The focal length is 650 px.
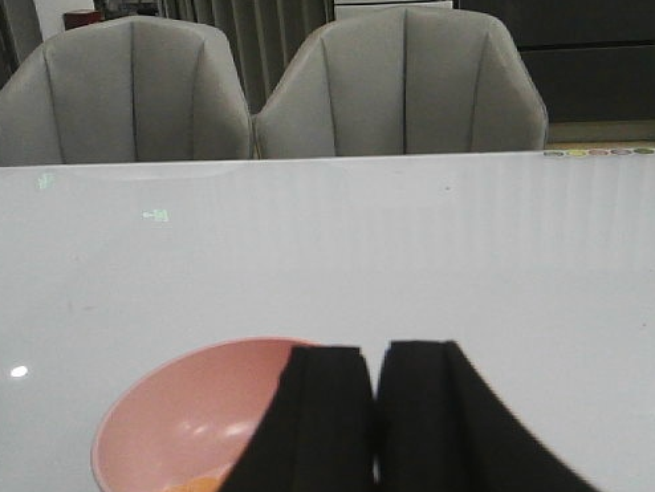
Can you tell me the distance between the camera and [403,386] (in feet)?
0.33

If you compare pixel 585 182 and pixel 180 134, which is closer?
pixel 585 182

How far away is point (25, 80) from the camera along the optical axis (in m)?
1.18

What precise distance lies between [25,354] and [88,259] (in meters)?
0.17

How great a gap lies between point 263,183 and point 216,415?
0.47m

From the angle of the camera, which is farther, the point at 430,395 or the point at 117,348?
the point at 117,348

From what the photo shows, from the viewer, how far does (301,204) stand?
2.457ft

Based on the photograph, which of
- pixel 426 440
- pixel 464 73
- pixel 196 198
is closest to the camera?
pixel 426 440

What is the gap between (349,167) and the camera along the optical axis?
85.2cm

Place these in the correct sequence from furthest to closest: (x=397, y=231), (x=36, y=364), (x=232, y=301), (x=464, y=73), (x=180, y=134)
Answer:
(x=180, y=134) > (x=464, y=73) > (x=397, y=231) > (x=232, y=301) > (x=36, y=364)

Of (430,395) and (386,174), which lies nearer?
(430,395)

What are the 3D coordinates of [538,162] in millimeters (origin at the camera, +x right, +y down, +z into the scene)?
(267, -105, 810)

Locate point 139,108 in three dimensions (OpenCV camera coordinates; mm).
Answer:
(-348, -257, 1225)

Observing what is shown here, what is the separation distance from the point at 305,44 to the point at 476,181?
53.1cm

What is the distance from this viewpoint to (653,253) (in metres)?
0.58

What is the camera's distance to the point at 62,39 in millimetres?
1204

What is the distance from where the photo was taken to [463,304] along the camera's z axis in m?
0.52

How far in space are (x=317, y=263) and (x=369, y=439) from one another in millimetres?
523

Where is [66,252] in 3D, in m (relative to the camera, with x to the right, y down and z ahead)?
(-0.261, 0.006, 0.676)

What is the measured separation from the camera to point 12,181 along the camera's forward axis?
2.977 ft

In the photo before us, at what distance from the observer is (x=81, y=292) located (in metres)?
0.59

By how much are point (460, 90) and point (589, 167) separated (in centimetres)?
37.5
